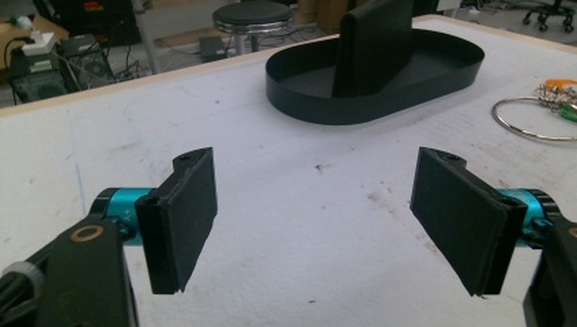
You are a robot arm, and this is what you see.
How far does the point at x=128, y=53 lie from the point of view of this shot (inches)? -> Roughly 83.5 in from the viewpoint.
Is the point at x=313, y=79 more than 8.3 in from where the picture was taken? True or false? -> True.
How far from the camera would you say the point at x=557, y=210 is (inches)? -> Somewhere near 3.0 in.
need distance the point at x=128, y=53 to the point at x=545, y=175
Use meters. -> approx 2.461 m
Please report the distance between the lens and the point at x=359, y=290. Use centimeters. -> 16.7 cm from the camera.
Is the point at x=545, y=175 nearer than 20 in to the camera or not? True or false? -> True.
